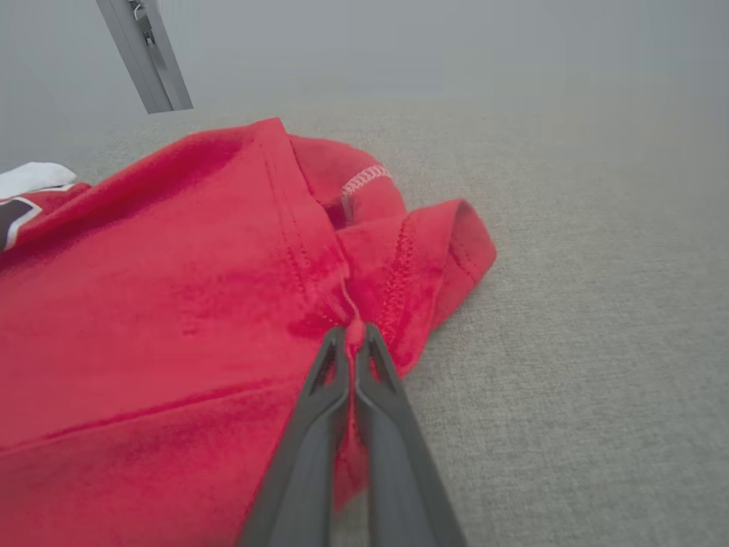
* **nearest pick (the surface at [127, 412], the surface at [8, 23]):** the surface at [127, 412]
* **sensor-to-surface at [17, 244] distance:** 152 mm
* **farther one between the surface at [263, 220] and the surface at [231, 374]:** the surface at [263, 220]
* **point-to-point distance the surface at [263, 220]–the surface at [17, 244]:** 107 mm
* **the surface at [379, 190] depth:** 157 mm
